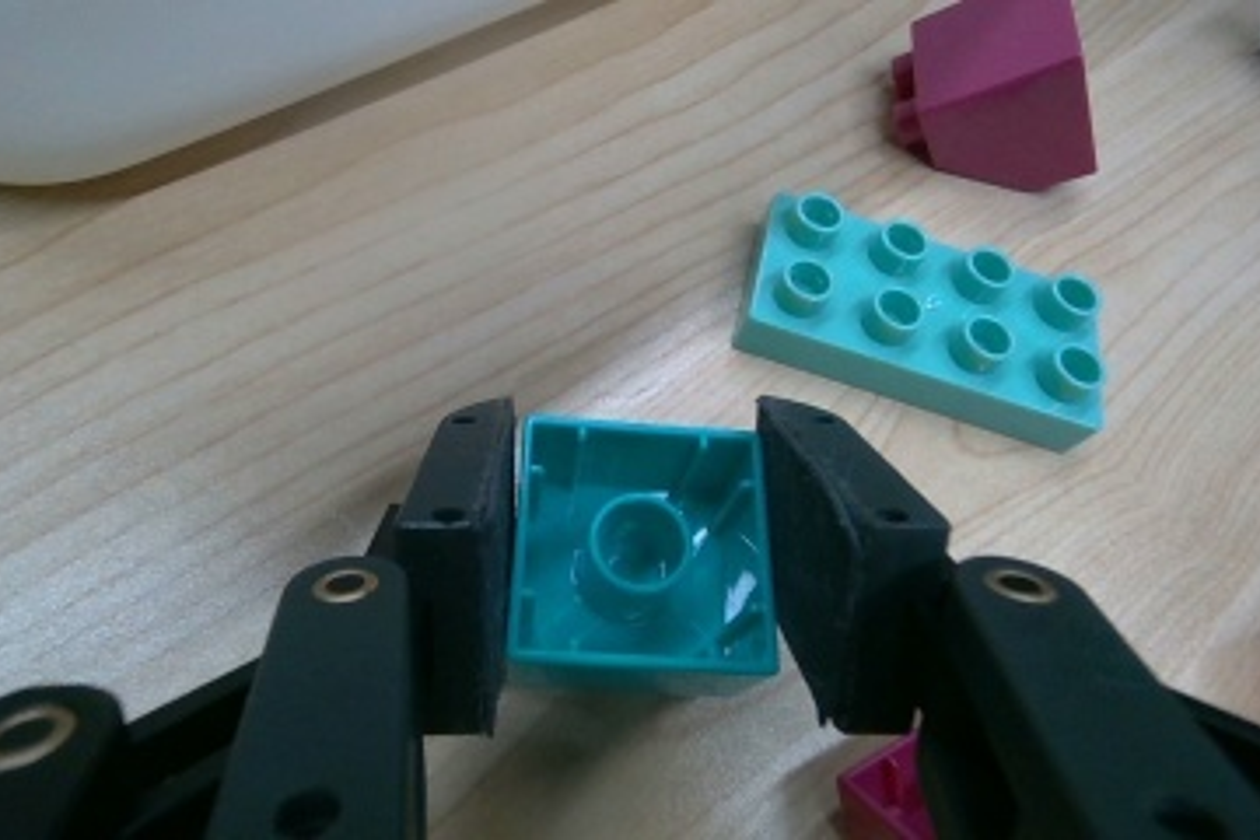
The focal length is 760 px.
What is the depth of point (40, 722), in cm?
5.4
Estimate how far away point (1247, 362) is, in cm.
15.2
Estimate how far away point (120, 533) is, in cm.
10.9
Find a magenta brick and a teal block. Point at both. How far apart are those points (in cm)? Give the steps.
Magenta brick: at (988, 117), depth: about 15.3 cm
Teal block: at (911, 316), depth: about 13.1 cm
Offset across the image: about 5.1 cm
Depth offset = 15.3 - 13.1 = 2.2 cm
Straight-line distance = sqrt(offset across the image^2 + depth offset^2) = sqrt(5.1^2 + 2.2^2) = 5.6 cm
